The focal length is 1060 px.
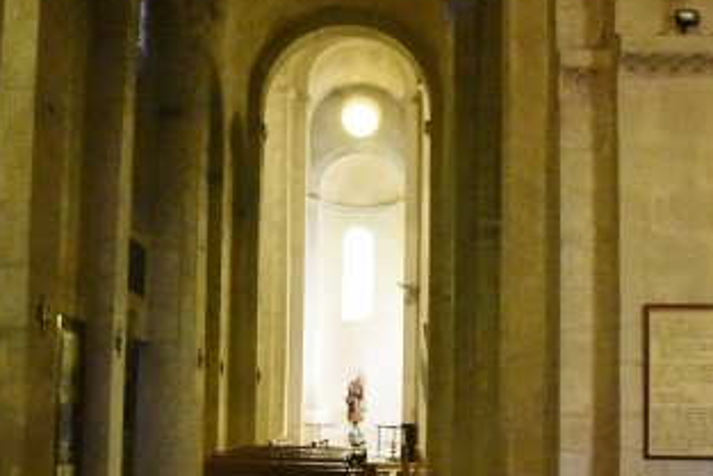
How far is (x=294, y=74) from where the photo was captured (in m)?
26.4

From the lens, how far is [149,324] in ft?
45.0

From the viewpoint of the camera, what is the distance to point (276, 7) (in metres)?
19.0

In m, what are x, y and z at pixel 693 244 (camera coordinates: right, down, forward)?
(2.02, 0.05, 6.50)

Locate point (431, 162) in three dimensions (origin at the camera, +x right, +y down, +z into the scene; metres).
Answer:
(1.35, -1.35, 19.41)

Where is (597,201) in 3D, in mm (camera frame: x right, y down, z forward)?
(1514, -223, 6783)

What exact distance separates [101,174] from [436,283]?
8.36m

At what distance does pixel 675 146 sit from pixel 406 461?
56.2 ft

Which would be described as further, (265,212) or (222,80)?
(265,212)

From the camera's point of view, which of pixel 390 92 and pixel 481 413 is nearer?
pixel 481 413

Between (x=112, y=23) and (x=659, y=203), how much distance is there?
679 centimetres

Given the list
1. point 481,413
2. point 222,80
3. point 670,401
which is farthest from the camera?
point 222,80

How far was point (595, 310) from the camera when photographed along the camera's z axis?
6.67 metres

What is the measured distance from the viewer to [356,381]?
29.6 m

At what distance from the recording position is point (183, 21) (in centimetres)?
1412

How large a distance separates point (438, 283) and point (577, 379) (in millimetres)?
11371

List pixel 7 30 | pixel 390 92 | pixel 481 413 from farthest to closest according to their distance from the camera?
pixel 390 92 → pixel 481 413 → pixel 7 30

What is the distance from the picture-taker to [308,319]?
32.5 m

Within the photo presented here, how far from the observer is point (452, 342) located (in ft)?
50.9

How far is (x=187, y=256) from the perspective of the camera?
14.0m

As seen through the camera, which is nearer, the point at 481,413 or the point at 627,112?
the point at 627,112

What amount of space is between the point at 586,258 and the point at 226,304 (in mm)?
12555

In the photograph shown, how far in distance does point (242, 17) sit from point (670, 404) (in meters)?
13.1
